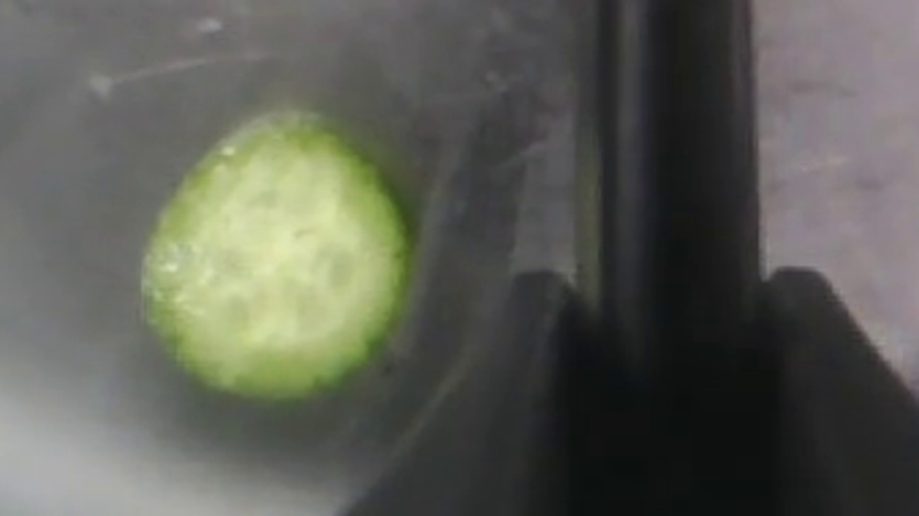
With 12 o'clock as straight ahead, which is closer to the direction of the cut round slice @ [275, 253] for a viewer at the camera looking where it looks: 9 o'clock or 3 o'clock?

9 o'clock

Pushing it toward the image centre, which direction does the cut round slice @ [275, 253] go: right or left?

Right

